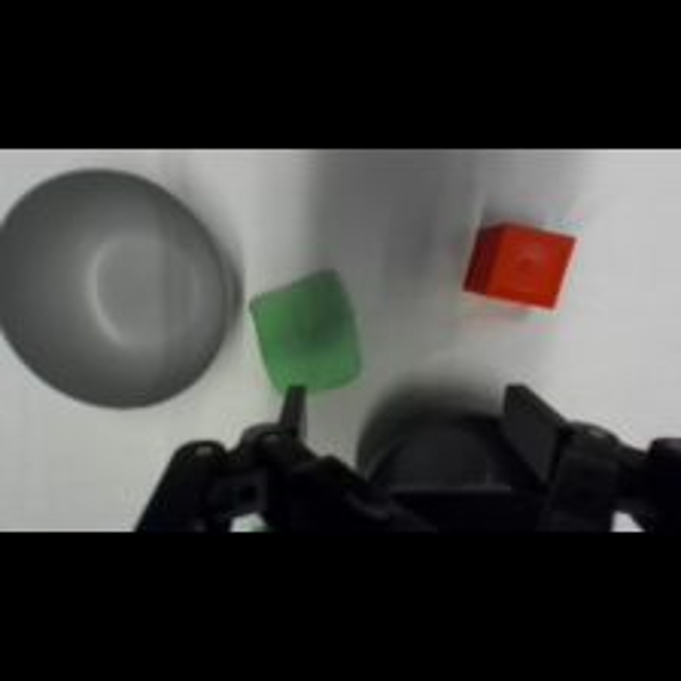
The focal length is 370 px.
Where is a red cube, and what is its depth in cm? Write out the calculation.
Location: (521, 262)
Edge pixels: (509, 299), (527, 228)
Size in pixels = √((527 − 509)² + (299 − 228)²) = 73 px
Physical size ≈ 5.3 cm
Distance from the camera = focal length × physical size ÷ size in pixels = 370 × 5.3 ÷ 73 = 26.9 cm
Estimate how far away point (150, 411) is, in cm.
34.7
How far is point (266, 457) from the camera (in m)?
0.10
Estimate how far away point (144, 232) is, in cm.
31.6
